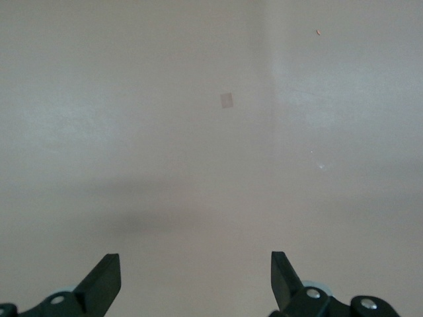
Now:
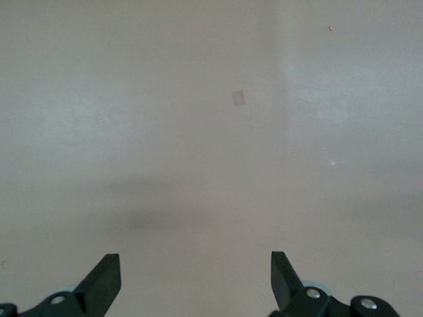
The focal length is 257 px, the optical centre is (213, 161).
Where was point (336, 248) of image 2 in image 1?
[324, 251]
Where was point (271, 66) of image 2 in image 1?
[260, 69]
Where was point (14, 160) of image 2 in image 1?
out of view
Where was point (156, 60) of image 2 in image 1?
[143, 61]
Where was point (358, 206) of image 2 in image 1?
[346, 209]
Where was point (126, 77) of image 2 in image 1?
[112, 78]
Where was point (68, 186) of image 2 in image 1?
[51, 190]
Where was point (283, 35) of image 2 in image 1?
[271, 38]
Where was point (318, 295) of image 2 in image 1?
on the gripper
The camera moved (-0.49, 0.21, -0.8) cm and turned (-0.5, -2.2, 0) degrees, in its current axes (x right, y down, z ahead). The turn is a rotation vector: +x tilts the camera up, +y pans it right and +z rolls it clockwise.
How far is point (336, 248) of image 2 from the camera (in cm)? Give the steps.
Same point in image 1: (324, 251)
Lens distortion: small
With the camera's turn undone = (324, 251) rotated by (0.5, 2.2, 0) degrees = (336, 250)
Disparity in y = 250 - 248 = 2 px, too small to triangulate
Depth ≈ 56.6 cm
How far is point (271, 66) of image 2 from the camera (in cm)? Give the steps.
Same point in image 1: (260, 69)
Lens distortion: small
With the camera's turn undone = (260, 69) rotated by (0.5, 2.2, 0) degrees = (270, 66)
Disparity in x = 270 - 271 = -1 px, too small to triangulate
Depth ≈ 53.2 cm
